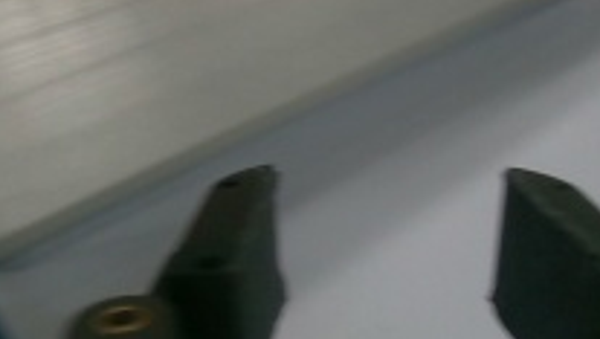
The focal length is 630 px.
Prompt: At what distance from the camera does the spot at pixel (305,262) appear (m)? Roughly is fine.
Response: 0.23 m.

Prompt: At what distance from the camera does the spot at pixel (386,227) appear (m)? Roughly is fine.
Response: 0.24 m.

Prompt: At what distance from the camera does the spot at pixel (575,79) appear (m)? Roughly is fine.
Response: 0.31 m.

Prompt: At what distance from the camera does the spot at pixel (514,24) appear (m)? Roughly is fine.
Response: 0.34 m.

